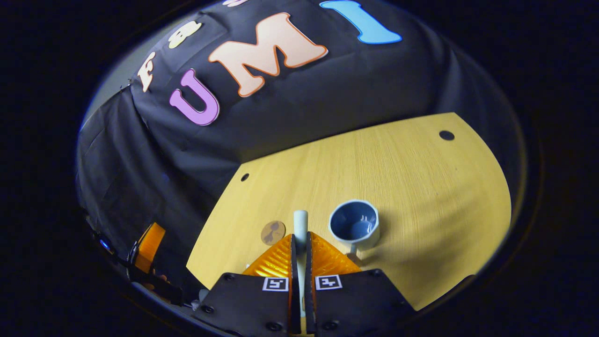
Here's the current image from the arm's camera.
How far apart are point (x=257, y=241) and point (x=367, y=201) in real space, point to point?
About 13 inches
Looking at this photo, what's the depth of point (x=253, y=197)?
About 22 inches
How far is point (x=286, y=232) from where the picture was taken?
About 15 inches
How far back from the lens is point (x=290, y=151)?
About 27 inches
is point (x=290, y=278) closer than 1.1 inches to the camera
(Y/N)
N
In this image, which is closer: point (x=346, y=92) or point (x=367, y=201)?
Point (x=367, y=201)
Is point (x=257, y=241) less than 20 inches from the camera? (Y/N)
Y
